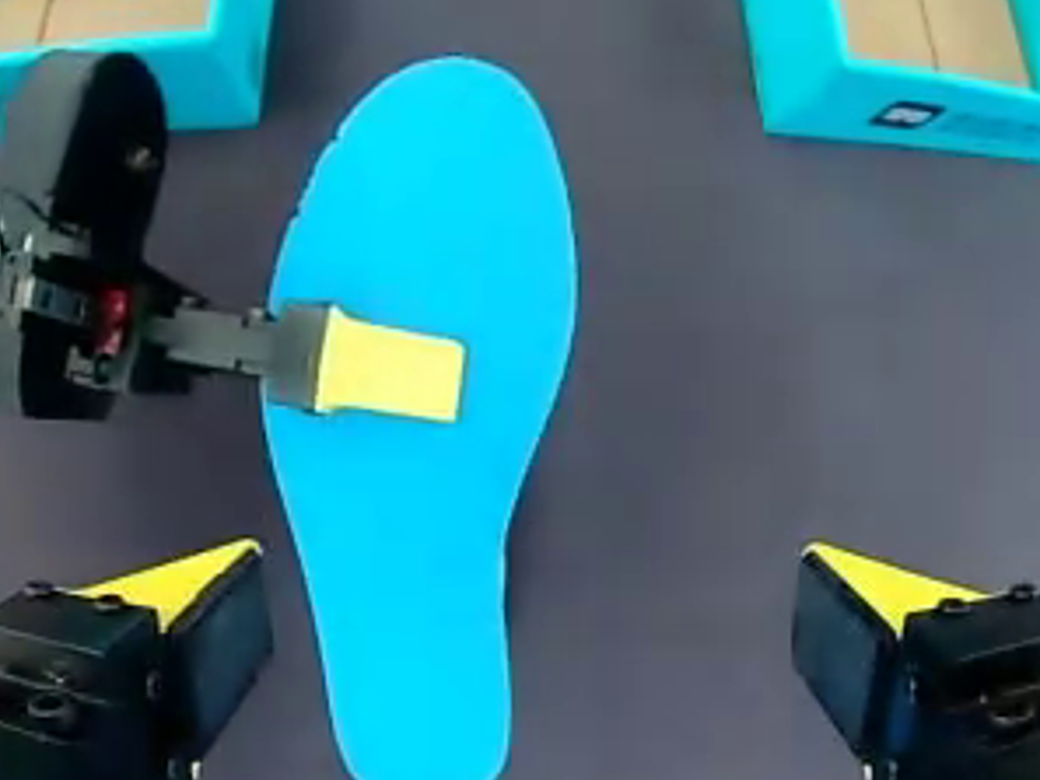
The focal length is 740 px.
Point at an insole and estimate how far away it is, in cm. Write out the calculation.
Pixel: (432, 215)
Opposite edges: (263, 417), (538, 442)
Apparent size = √((538 - 263)² + (442 - 417)²) = 276 px
Physical size ≈ 7.8 cm
Distance from the camera = focal length · physical size / apparent size = 740 · 7.8 / 276 = 20.9 cm
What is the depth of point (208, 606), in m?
0.083
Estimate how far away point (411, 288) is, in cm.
20.6
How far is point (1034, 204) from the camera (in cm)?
63.3
